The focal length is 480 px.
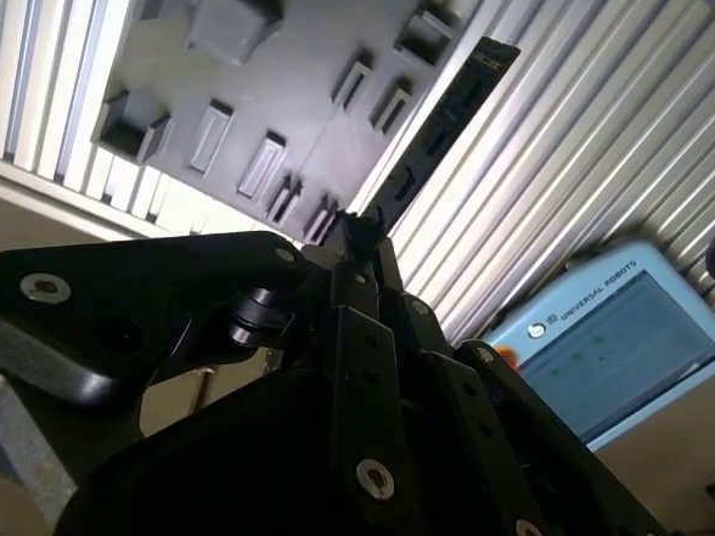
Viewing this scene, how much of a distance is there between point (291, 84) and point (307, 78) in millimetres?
13

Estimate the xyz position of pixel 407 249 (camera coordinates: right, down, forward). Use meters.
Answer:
(0.047, -0.017, 0.450)

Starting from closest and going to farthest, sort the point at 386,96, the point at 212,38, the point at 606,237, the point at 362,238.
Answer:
the point at 362,238 < the point at 212,38 < the point at 386,96 < the point at 606,237

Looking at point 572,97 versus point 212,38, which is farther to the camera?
point 572,97

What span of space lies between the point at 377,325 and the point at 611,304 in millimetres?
419

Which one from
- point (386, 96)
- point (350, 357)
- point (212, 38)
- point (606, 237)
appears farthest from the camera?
point (606, 237)

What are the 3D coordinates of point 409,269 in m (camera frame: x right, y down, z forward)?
(0.049, 0.001, 0.463)

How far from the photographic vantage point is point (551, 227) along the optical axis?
44.3cm

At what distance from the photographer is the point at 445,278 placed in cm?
46.9

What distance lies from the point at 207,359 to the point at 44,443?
3.8 cm

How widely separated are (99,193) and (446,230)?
0.308m

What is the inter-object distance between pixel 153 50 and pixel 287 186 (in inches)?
5.49

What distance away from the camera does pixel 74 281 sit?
0.073m

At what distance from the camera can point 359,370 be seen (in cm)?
8.3

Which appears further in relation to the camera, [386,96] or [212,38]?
[386,96]

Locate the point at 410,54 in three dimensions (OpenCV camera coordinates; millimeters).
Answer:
(35, -143, 322)

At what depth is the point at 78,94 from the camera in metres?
0.365

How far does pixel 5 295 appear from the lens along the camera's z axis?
65 millimetres

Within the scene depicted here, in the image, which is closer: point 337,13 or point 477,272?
point 337,13

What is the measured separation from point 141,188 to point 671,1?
0.435 m

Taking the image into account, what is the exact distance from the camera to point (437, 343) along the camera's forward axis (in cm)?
11.3

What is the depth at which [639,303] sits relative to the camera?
451mm

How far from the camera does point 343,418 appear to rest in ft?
0.230
